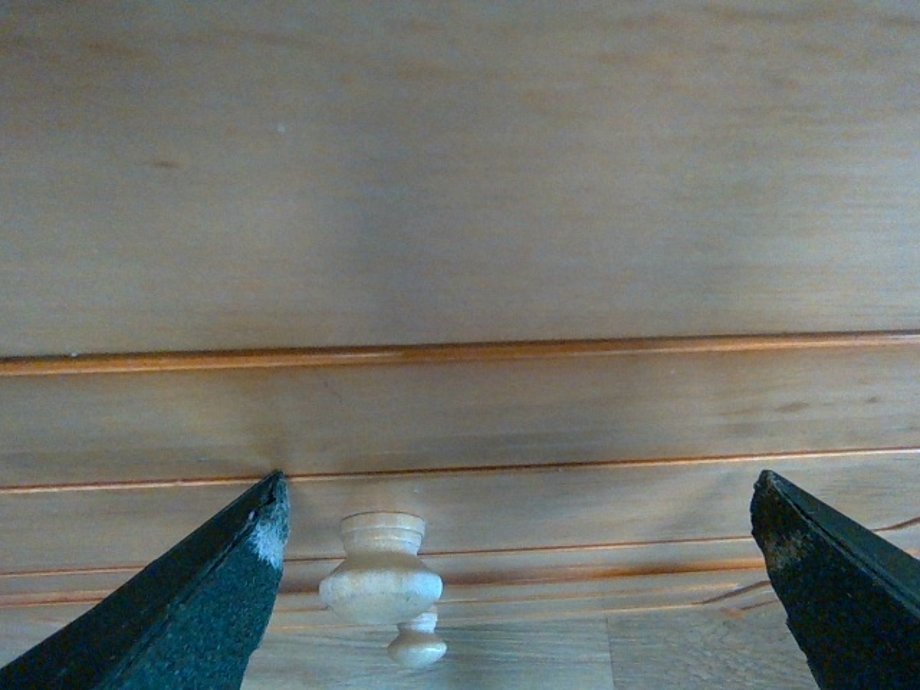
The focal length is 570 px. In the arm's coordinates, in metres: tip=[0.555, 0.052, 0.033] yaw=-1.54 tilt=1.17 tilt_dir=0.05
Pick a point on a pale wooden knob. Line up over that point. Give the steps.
Pale wooden knob: pixel (380, 582)
Spot straight below the gripper: (505, 480)
Offset right in the image ≈ -0.024 m
Offset up in the image ≈ -0.011 m
Image right, in the arm's axes = (cos(yaw), sin(yaw)) = (cos(-1.54), sin(-1.54)) = (0.031, -1.000)
Image up, in the arm's axes = (-sin(yaw), cos(yaw)) = (1.000, 0.031)
Move = offset right × image right + offset up × image up = -0.024 × (0.031, -1.000) + (-0.011) × (1.000, 0.031) = (-0.012, 0.024) m
Goal = tip + move = (0.555, 0.052) + (-0.012, 0.024) = (0.543, 0.076) m
Length of the move = √((-0.012)² + 0.024²) = 0.027 m
Lined up before the move (within 0.02 m)? 0.027 ≥ 0.02, so no
